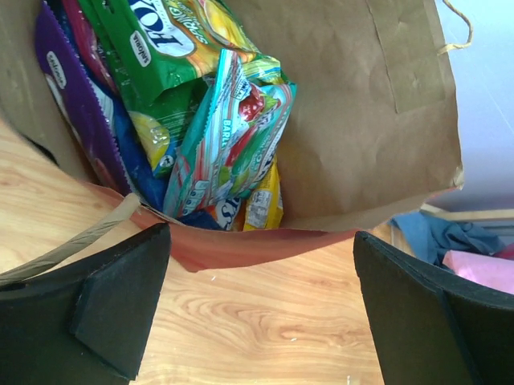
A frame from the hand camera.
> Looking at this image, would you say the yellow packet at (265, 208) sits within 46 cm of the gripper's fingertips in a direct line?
yes
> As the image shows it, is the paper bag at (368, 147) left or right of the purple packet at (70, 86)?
right
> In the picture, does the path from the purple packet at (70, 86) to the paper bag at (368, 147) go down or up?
down
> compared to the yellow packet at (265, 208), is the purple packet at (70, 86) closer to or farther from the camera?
closer
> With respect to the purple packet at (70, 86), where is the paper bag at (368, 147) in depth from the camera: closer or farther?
farther
